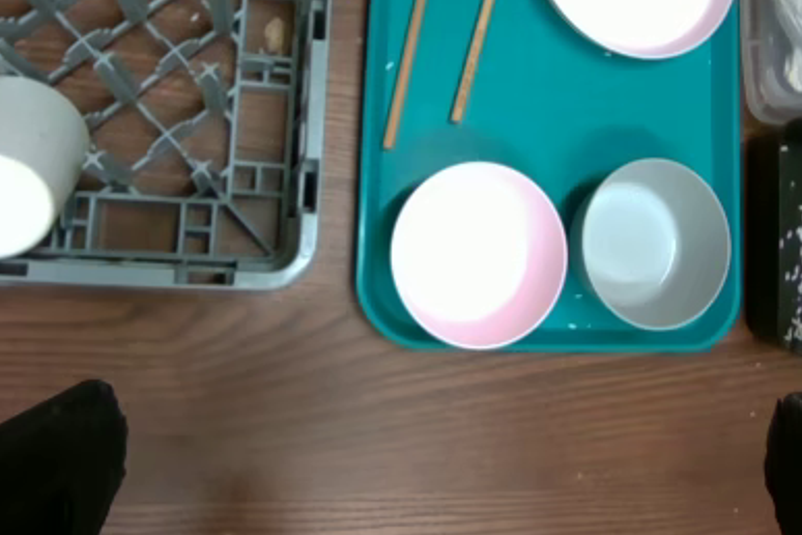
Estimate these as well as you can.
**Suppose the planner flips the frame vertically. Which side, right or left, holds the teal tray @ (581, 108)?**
right

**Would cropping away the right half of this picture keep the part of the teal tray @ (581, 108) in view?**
no

